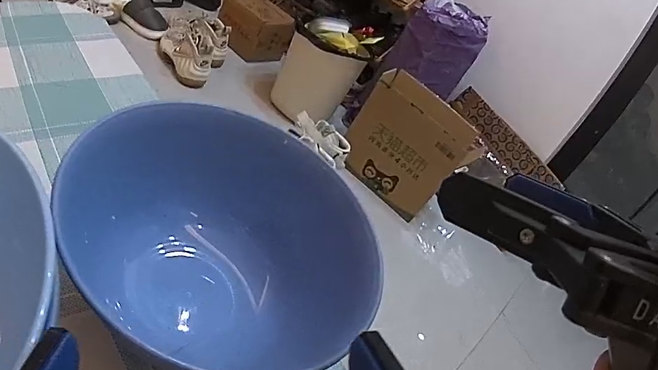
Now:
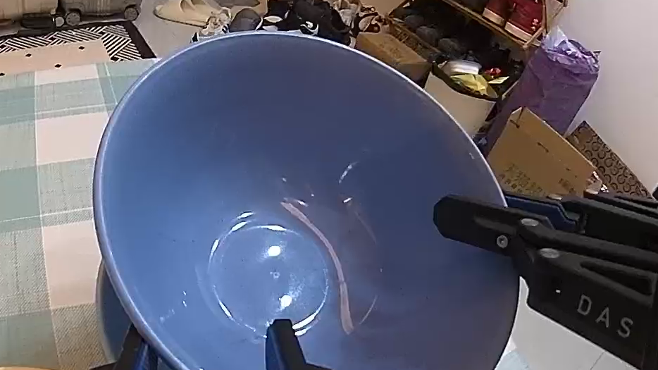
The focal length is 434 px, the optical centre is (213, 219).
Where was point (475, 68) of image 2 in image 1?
[345, 27]
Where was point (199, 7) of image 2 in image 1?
out of view
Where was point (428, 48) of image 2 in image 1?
[300, 10]
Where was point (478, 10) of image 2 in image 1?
out of view
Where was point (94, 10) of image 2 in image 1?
out of view
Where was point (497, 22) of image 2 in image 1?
out of view
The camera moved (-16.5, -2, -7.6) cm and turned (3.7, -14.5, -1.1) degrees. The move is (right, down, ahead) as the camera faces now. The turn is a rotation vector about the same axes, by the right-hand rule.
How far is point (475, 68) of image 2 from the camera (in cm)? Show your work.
Same point in image 1: (345, 27)
Lens distortion: too large to triangulate
Depth by eye ≈ 134.6 cm
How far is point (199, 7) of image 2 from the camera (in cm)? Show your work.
Same point in image 1: out of view, so can't triangulate
Depth by eye ≈ 220.5 cm
